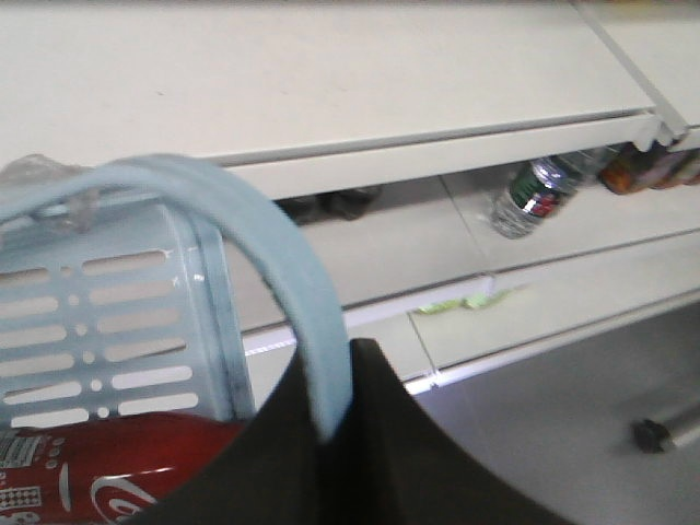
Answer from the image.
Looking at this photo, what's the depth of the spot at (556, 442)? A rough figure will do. around 1.08 metres
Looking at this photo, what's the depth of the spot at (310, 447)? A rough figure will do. around 0.08 metres
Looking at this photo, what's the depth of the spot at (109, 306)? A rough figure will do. around 0.23 metres
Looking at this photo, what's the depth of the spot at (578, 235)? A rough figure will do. around 0.77 metres
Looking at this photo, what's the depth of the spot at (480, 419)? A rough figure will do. around 1.19 metres
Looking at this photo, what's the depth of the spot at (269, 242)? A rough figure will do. around 0.10 metres
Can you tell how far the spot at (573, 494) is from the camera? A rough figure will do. around 1.02 metres
